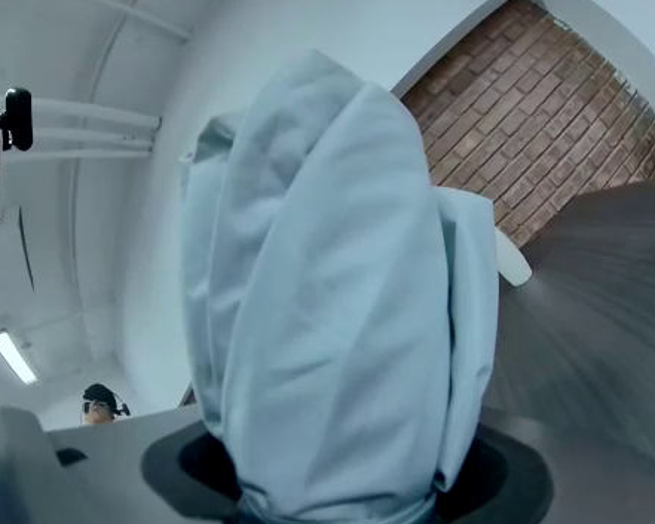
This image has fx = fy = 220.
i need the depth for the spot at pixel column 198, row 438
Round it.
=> ~0.05 m.
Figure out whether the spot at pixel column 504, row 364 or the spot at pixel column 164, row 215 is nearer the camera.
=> The spot at pixel column 504, row 364.
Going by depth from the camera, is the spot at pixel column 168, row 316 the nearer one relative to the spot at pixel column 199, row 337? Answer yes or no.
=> No.
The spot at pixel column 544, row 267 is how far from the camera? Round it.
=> ~0.43 m.
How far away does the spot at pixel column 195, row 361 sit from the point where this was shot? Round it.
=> ~0.06 m.
